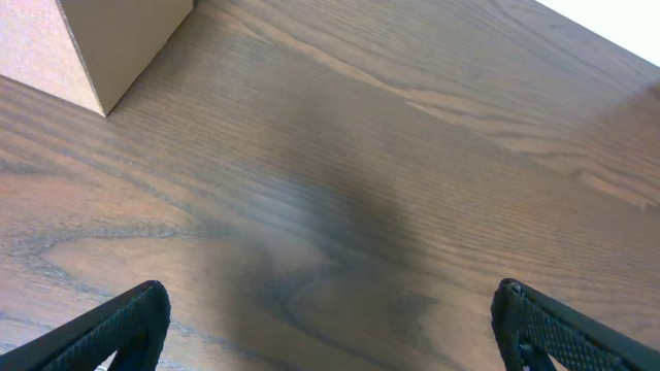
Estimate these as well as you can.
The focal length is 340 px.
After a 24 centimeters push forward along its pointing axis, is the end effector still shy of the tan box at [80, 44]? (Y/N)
N

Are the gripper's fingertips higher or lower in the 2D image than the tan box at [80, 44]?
lower

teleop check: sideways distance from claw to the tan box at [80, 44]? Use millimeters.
left: 134

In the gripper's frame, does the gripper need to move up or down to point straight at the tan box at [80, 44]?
up

